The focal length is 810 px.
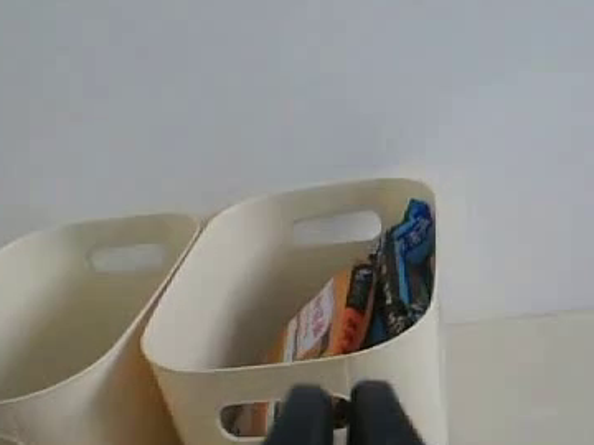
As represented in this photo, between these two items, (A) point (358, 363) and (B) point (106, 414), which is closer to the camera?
(A) point (358, 363)

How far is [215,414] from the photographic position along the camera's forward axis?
46.4 centimetres

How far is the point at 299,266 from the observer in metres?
0.688

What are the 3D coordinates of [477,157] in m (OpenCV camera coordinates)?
(0.142, -0.051, 0.633)

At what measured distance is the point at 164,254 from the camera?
70.0 cm

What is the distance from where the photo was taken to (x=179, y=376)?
457 millimetres

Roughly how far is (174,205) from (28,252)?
0.130 metres

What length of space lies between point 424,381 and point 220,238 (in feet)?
0.770

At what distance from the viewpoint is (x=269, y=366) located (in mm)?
438

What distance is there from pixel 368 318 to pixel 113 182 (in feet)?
0.872

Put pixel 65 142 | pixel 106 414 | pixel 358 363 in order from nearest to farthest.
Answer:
1. pixel 358 363
2. pixel 106 414
3. pixel 65 142

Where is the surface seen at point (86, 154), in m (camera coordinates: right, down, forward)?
(-0.172, -0.056, 0.680)

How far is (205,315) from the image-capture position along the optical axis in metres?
0.596

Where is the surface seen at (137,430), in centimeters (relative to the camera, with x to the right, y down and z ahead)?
(-10.0, 13.2, 52.4)

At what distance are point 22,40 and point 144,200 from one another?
0.155m

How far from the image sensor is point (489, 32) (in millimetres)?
589

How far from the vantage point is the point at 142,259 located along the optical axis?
2.339 feet

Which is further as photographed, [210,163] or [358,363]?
[210,163]

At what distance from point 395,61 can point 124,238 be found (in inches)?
10.84

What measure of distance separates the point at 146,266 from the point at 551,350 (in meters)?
0.347

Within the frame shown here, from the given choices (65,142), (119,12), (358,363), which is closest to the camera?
(358,363)

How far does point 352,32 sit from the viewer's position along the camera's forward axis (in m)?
0.604
